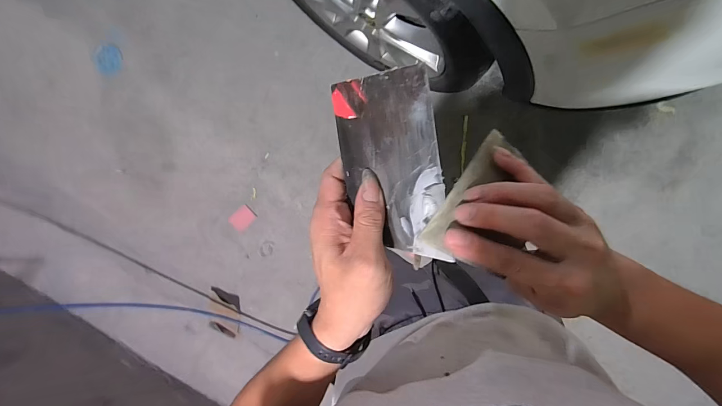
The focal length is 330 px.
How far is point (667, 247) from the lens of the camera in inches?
51.80

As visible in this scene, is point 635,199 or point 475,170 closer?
point 475,170

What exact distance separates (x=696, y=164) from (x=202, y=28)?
6.547ft

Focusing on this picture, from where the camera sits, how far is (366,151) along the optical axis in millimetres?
257

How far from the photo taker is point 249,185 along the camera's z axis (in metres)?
1.32

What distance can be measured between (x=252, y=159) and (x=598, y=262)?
4.346ft

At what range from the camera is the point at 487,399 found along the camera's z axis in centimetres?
24.8

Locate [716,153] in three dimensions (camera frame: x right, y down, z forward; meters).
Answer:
(1.345, -0.186, 1.241)

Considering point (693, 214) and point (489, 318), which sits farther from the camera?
point (693, 214)

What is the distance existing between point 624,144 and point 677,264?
55.3 cm

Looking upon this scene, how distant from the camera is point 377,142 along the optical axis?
0.835 feet

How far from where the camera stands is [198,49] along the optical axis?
131.4 cm

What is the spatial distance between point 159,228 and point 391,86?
4.672 feet

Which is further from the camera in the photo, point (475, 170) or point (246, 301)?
point (246, 301)

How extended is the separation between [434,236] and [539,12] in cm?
43.2

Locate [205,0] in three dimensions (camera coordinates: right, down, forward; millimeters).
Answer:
(-613, -797, 1291)

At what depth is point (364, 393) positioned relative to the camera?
0.964 feet

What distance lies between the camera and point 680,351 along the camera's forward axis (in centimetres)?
25.5

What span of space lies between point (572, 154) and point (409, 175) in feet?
4.15

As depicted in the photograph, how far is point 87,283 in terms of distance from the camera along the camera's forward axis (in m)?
1.38

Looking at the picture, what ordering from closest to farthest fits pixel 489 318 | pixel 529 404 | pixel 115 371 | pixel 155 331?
pixel 529 404
pixel 489 318
pixel 115 371
pixel 155 331

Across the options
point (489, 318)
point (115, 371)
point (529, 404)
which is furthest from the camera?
point (115, 371)

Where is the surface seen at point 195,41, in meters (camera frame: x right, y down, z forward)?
(-0.663, -0.645, 1.312)
